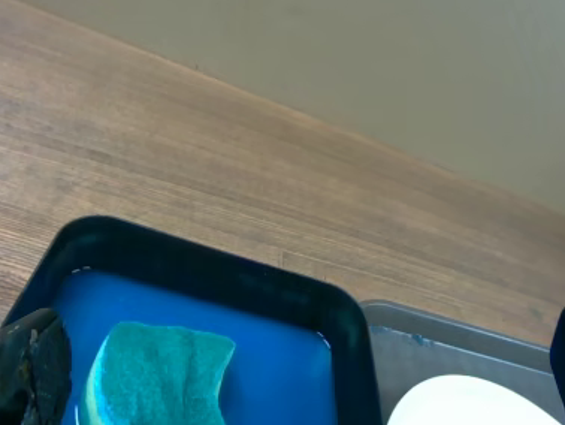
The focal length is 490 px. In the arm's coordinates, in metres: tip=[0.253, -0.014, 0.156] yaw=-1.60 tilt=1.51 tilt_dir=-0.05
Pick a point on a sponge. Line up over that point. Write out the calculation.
Sponge: at (156, 373)
Where the gripper would land: below the picture
Gap right in the picture ~ -0.015 m
Gap up in the picture ~ 0.082 m
Picture right, in the arm's axes = (cos(yaw), sin(yaw)) = (cos(-1.60), sin(-1.60)) = (-0.029, -1.000)
Picture up, in the arm's axes = (-sin(yaw), cos(yaw)) = (1.000, -0.029)
Move = gap right * picture right + gap up * picture up = -0.015 * (-0.029, -1.000) + 0.082 * (1.000, -0.029) = (0.082, 0.013) m
Target = tip + move = (0.253, -0.014) + (0.082, 0.013) = (0.335, -0.001) m
Distance to move = sqrt(0.082**2 + 0.013**2) = 0.083 m
Lined up to begin with (within 0.02 m)? 0.083 >= 0.02, so no
